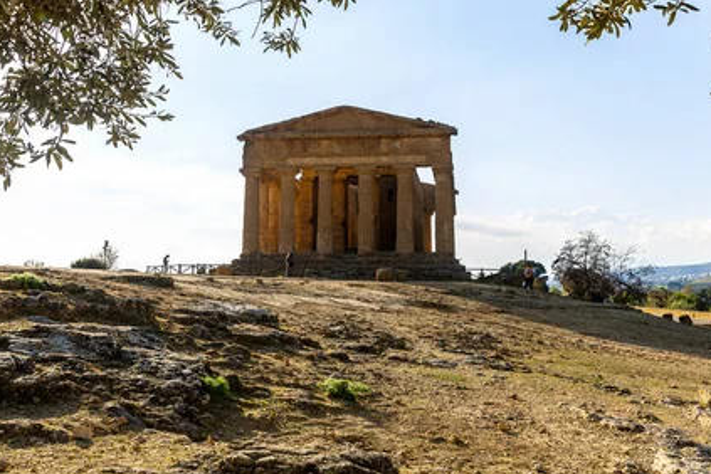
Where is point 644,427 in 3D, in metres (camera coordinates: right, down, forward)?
(3.03, 2.00, 7.45)

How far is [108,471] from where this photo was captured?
4.26 m

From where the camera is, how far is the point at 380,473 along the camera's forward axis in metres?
5.10

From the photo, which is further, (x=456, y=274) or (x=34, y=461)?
(x=456, y=274)

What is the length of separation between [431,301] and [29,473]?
15571 mm

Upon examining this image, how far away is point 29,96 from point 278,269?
2810cm

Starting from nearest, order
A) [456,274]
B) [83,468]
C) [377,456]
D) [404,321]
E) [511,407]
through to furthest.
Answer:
[83,468]
[377,456]
[511,407]
[404,321]
[456,274]

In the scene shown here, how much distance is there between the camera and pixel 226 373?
23.8 ft

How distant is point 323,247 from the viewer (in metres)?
35.8

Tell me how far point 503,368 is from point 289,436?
5169 mm

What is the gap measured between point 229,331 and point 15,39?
5.16m

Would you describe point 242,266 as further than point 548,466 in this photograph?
Yes

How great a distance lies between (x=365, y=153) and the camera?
1399 inches

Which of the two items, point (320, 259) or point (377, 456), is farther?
point (320, 259)

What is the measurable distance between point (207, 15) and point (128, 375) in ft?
11.8

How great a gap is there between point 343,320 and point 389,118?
79.3ft

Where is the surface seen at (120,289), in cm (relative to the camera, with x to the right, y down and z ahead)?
(-381, 85, 1114)

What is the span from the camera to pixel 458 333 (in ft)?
43.8

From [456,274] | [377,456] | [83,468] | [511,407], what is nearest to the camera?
[83,468]

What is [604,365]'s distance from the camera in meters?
12.6

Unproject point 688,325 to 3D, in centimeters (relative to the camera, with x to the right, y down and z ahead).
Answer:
(1301, 343, 2759)

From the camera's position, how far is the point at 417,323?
46.6ft

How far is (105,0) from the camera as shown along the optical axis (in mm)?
5563
